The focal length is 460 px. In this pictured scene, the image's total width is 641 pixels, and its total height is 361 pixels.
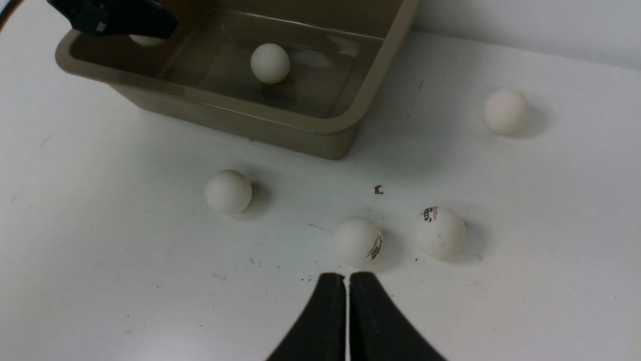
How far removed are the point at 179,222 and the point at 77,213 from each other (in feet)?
0.34

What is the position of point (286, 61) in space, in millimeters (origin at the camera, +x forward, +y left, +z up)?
(469, 35, 121)

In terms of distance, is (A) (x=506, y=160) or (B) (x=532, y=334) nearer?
(B) (x=532, y=334)

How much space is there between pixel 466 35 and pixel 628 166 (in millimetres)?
206

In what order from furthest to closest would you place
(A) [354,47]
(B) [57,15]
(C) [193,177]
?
(B) [57,15] > (A) [354,47] > (C) [193,177]

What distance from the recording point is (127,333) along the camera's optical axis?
370mm

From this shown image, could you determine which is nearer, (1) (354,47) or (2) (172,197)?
(2) (172,197)

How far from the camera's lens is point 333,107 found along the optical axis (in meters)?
0.46

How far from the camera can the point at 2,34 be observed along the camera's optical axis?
0.60 meters

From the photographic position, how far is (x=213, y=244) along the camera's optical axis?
1.313ft

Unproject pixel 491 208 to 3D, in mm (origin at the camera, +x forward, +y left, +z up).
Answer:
(383, -144, -24)

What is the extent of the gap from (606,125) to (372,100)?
0.23m

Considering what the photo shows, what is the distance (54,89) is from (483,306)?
19.96 inches

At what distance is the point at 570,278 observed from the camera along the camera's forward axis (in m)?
0.34

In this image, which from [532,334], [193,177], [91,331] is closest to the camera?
[532,334]

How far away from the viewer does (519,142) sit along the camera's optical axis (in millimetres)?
412

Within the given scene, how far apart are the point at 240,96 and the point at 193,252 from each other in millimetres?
175

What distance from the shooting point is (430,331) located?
1.108 ft

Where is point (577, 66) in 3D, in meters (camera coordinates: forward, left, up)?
(0.448, -0.252, 0.112)

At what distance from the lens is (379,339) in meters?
0.08

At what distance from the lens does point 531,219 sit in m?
0.37

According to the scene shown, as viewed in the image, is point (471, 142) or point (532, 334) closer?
point (532, 334)

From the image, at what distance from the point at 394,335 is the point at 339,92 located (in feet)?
1.33
